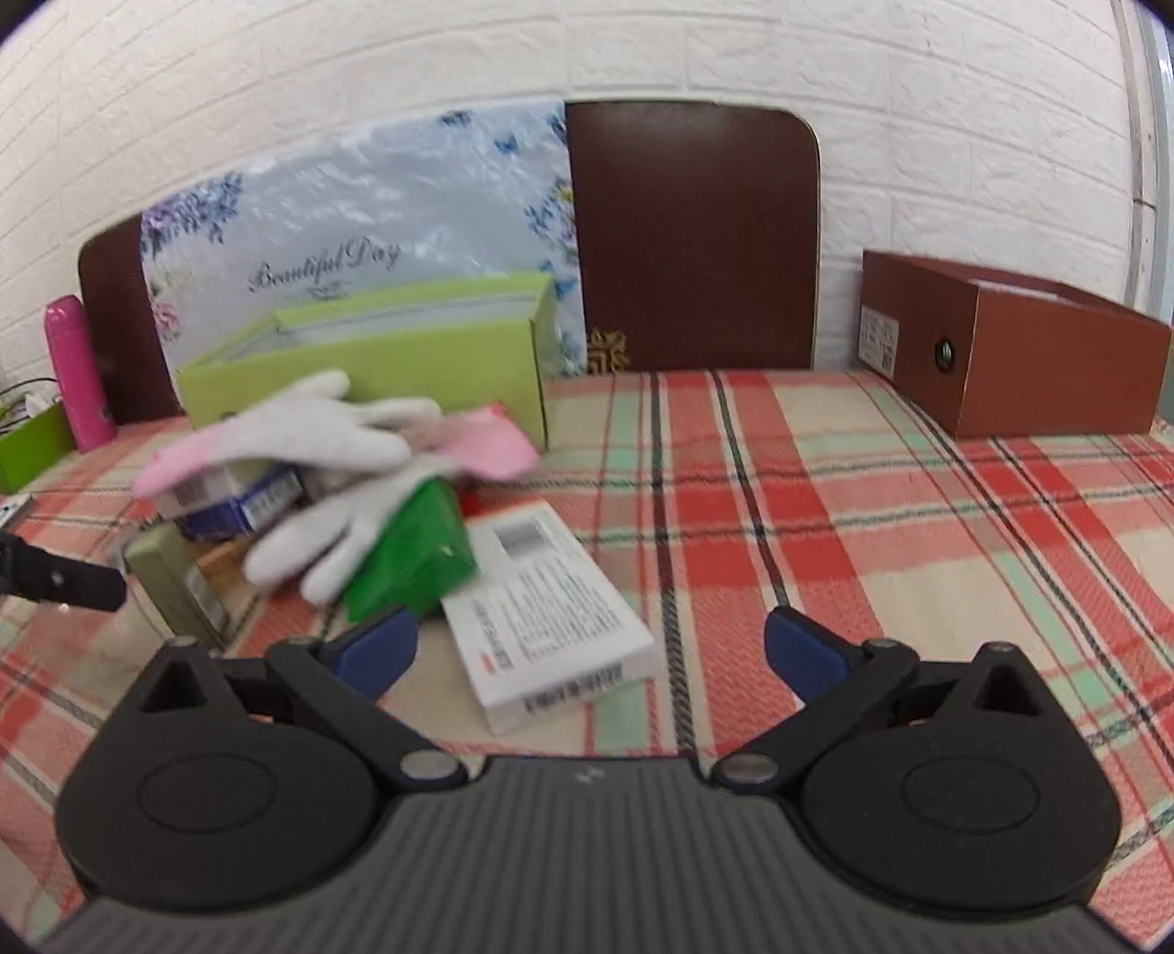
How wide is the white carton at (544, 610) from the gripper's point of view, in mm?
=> 65 millimeters
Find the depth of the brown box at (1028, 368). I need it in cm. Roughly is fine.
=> 28 centimeters
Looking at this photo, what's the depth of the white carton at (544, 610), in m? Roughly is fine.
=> 0.20 meters
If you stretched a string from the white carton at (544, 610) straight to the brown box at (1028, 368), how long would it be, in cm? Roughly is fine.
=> 36 centimeters
